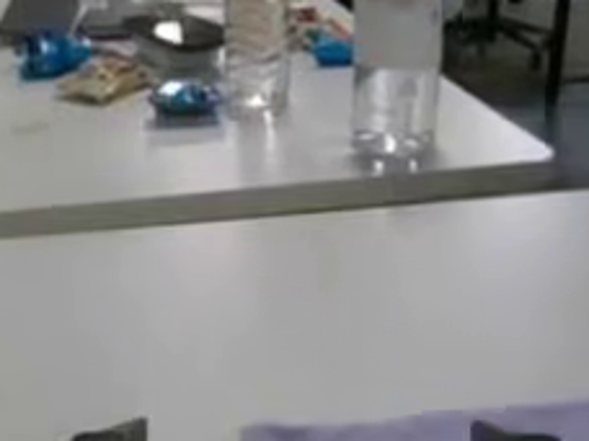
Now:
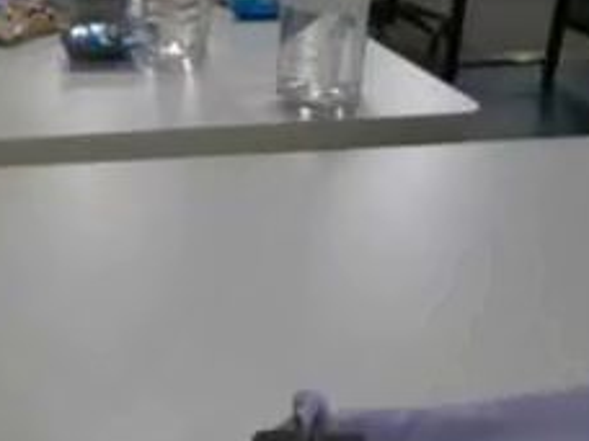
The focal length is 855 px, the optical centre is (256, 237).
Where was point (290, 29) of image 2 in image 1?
[363, 84]
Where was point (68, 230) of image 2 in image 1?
[149, 293]
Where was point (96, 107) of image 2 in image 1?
[181, 164]
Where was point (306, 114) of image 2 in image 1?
[379, 168]
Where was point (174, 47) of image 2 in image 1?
[256, 99]
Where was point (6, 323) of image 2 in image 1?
[89, 387]
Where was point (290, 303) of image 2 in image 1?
[352, 365]
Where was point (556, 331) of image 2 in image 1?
out of view
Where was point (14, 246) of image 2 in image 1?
[99, 310]
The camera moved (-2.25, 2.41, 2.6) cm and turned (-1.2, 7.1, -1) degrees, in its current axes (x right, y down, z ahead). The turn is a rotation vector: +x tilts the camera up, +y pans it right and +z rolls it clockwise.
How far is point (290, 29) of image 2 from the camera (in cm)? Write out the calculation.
In image 1: (363, 84)
Lens distortion: small
Without the rotation = (363, 84) rotated by (1.2, -7.1, 1) degrees = (260, 68)
Shift in y = 68 - 29 = 39 px
Pixels from centre = 68 - 237 = -169 px
Depth = (focal length * move down - pixels from centre * move ahead) / shift = (855 * 2.41 - (-169) * 2.6) / 39 = (2060.55 - (-439.4)) / 39 = 2499.95 / 39 = 64.1 cm
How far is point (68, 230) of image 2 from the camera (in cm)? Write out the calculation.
In image 1: (149, 293)
Lens distortion: small
Without the rotation = (149, 293) rotated by (1.2, -7.1, 1) degrees = (38, 273)
Shift in y = 273 - 230 = 43 px
Pixels from centre = 273 - 237 = 36 px
Depth = (focal length * move down - pixels from centre * move ahead) / shift = (855 * 2.41 - 36 * 2.6) / 43 = (2060.55 - 93.6) / 43 = 1966.95 / 43 = 45.7 cm
